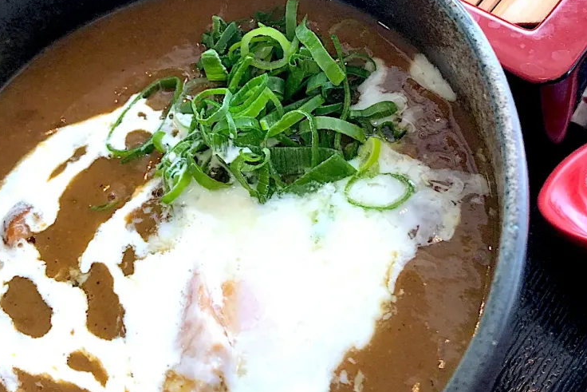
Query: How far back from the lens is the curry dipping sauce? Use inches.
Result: 8.9 inches.
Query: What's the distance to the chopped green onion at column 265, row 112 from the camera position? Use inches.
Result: 9.5 inches.
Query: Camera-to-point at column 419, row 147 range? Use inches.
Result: 9.3 inches.
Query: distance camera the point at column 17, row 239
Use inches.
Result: 9.4 inches.
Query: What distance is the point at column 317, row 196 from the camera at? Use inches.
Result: 9.1 inches.
